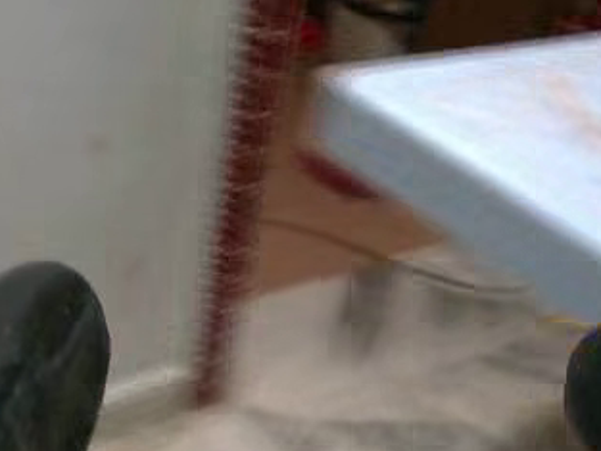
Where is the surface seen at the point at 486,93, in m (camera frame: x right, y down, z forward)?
(0.111, -0.078, 0.474)

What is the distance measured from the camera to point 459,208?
1.337 feet

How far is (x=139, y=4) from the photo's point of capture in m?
0.833

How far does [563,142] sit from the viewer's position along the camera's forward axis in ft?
1.439

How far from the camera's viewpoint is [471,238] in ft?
1.332

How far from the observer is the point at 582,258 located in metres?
0.359

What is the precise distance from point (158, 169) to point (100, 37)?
17.3cm

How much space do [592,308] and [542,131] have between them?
0.410 ft

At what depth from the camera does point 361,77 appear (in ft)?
1.514

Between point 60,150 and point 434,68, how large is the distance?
1.620 ft

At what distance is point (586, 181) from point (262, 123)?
59.7cm

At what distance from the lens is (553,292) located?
14.73 inches

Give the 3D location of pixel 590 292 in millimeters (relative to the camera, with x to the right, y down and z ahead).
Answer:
(134, 31, 359)

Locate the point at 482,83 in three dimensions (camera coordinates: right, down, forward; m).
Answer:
(0.112, -0.087, 0.488)

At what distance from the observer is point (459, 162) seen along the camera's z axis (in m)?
0.402

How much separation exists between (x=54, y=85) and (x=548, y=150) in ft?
1.836

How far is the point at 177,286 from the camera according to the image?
1047mm
